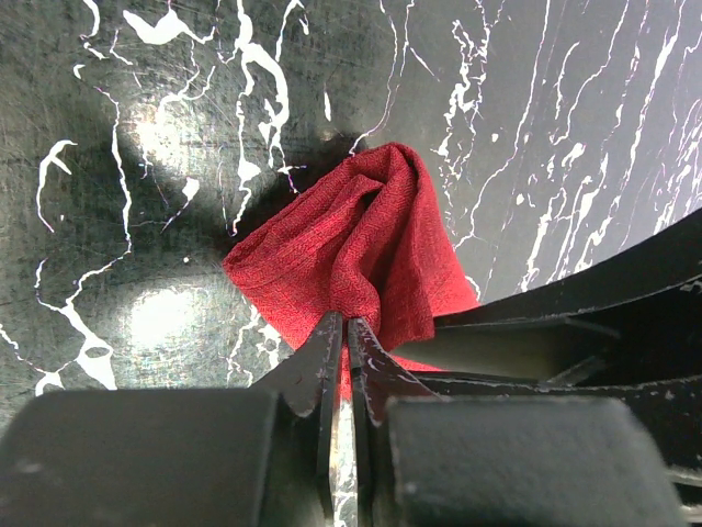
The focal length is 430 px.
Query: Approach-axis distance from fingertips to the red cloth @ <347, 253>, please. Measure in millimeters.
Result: 15 mm
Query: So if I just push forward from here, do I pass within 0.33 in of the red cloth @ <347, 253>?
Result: no
